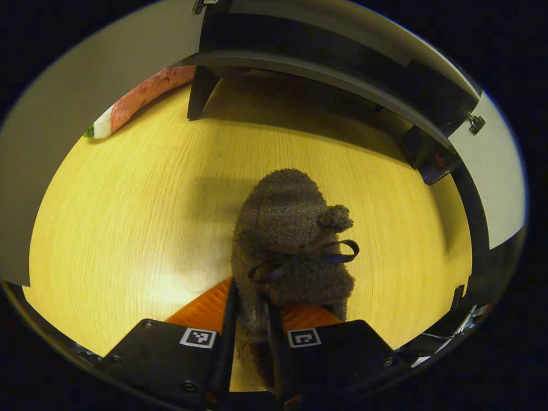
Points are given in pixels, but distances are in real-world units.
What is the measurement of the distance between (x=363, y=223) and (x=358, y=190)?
0.056 metres

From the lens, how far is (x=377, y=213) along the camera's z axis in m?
0.235

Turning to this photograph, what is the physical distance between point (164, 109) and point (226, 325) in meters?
0.361

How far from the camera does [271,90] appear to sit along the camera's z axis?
0.327m

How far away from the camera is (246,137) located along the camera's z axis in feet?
0.791

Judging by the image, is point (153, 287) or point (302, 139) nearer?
point (153, 287)

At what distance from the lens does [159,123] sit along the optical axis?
224mm

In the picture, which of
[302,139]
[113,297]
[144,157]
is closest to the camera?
[113,297]

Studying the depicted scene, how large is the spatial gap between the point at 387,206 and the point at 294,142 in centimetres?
18.1

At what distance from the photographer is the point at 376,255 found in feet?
0.674

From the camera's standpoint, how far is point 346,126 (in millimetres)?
318

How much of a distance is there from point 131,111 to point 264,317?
0.368m

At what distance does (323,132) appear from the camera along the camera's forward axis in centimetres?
28.6

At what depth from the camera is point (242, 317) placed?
0.355 ft

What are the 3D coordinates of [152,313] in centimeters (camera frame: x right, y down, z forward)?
(-11.7, 12.2, 12.0)

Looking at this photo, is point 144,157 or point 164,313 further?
point 144,157

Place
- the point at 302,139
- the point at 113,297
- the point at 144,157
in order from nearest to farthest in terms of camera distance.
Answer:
the point at 113,297, the point at 144,157, the point at 302,139

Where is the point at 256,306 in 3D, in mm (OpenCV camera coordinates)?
(-11, 80, 108)

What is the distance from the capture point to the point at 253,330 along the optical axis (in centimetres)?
10.0

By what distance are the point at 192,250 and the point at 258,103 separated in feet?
0.984

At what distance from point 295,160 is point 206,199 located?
13.2cm

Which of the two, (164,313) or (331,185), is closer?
(164,313)

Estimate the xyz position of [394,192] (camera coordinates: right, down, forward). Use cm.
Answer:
(21.0, -2.5, 26.6)
